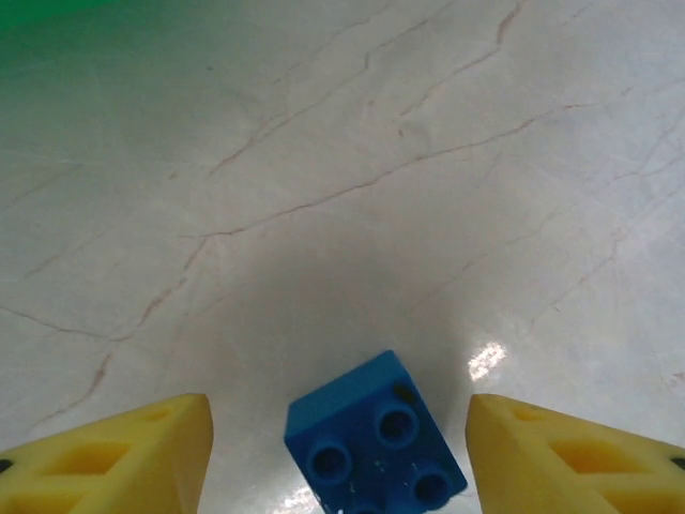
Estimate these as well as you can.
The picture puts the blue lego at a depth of 9.1 centimetres.
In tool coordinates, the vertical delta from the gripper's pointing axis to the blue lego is 0.4 centimetres down.
